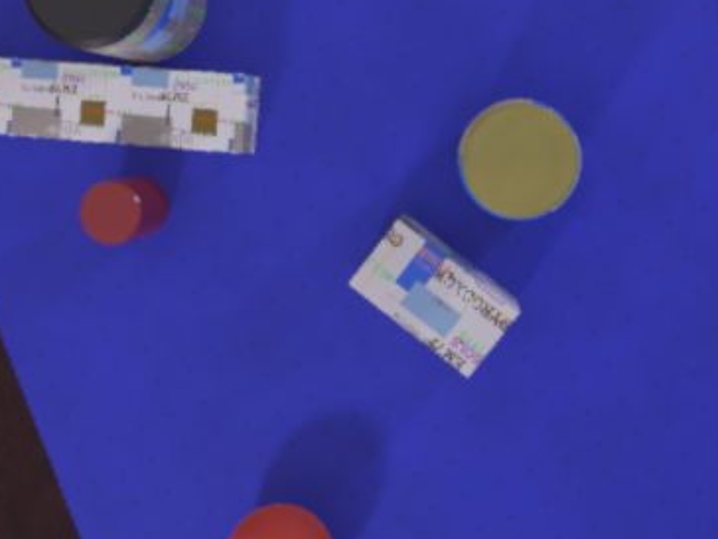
Of the two, the point at (156, 149) and the jar at (519, 158), which one is farther back? Return JSON.
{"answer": "point at (156, 149)"}
Which of the point at (52, 510) and the box at (436, 295) is at the greater distance from the camera? Return JSON.
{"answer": "point at (52, 510)"}
What's the depth to the cylinder at (125, 210) (cm)? Return JSON.
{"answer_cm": 61.6}
What's the length of the vector from the cylinder at (125, 210) to the jar at (519, 158) (cm)? Return JSON.
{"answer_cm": 22.8}
